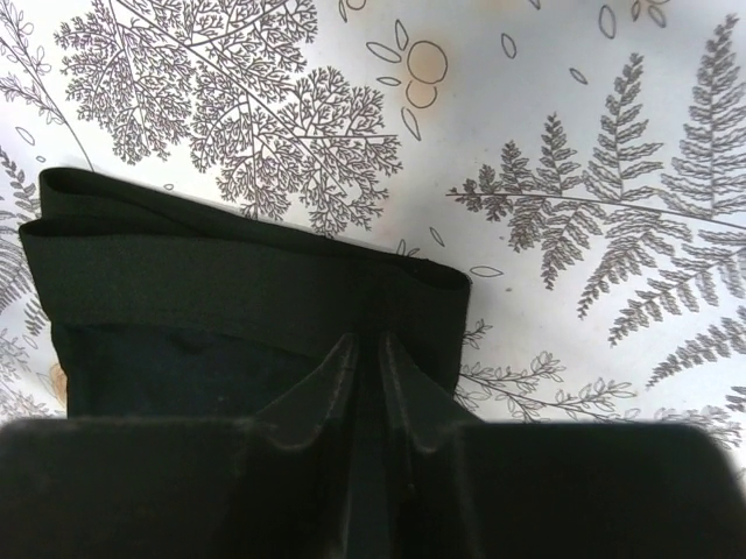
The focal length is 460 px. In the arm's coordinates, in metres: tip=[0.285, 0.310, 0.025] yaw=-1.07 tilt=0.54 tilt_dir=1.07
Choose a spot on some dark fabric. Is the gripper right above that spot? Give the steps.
Dark fabric: at (188, 308)
Where the gripper would land: (369, 343)
Gap right in the picture: about -0.064 m
Gap up in the picture: about 0.006 m
Picture right, in the arm's axes = (cos(yaw), sin(yaw)) = (cos(-1.07), sin(-1.07)) = (0.480, -0.877)
Picture up, in the arm's axes = (-sin(yaw), cos(yaw)) = (0.877, 0.480)
Move = gap right * picture right + gap up * picture up = -0.064 * (0.480, -0.877) + 0.006 * (0.877, 0.480) = (-0.025, 0.059) m
Target = tip + move = (0.285, 0.310) + (-0.025, 0.059) = (0.260, 0.369) m
Distance to move = sqrt((-0.025)^2 + 0.059^2) = 0.064 m
Lined up (within 0.02 m)? 0.064 >= 0.02, so no
